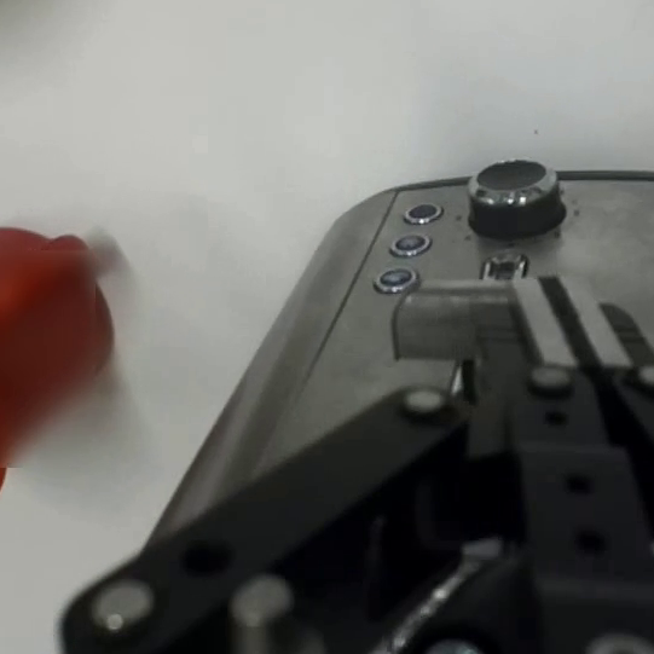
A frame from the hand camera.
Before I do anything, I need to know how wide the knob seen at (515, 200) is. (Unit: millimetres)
25 millimetres.

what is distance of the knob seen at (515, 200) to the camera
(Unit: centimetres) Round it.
24 centimetres.

